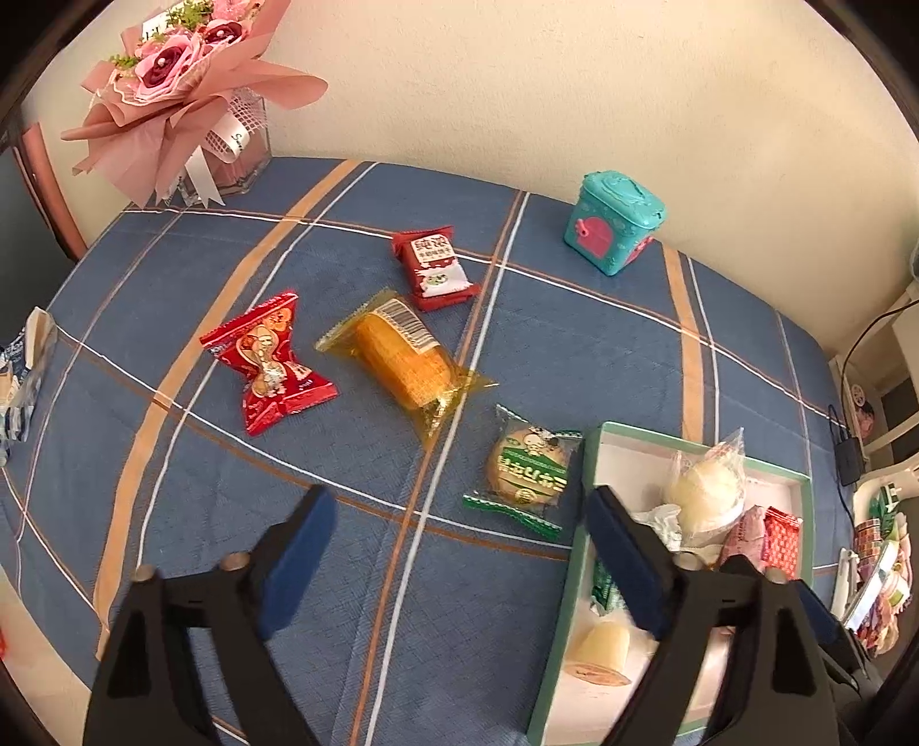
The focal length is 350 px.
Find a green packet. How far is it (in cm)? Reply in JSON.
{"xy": [528, 462], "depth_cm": 21.7}
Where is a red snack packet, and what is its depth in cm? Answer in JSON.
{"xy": [253, 343], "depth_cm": 19.4}
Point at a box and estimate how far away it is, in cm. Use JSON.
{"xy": [614, 218], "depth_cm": 27.8}
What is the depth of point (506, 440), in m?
0.223
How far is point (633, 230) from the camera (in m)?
0.275
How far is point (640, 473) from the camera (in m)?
0.239
